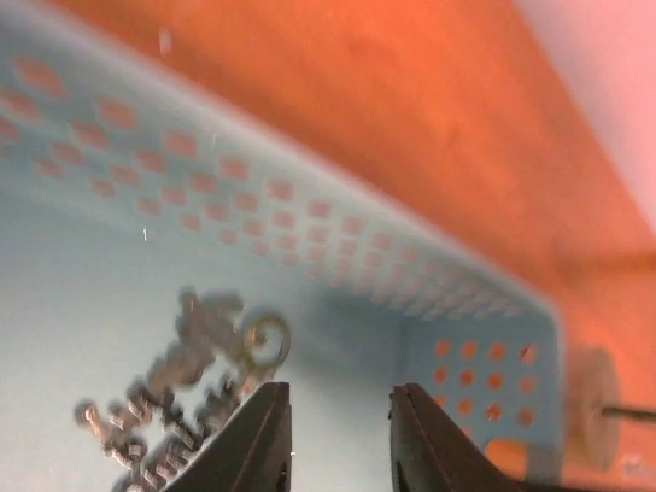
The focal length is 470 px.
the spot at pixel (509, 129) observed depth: 41 cm.
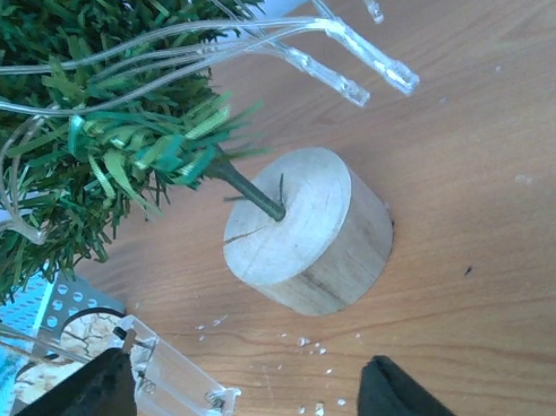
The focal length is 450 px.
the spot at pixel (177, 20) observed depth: 15 cm.
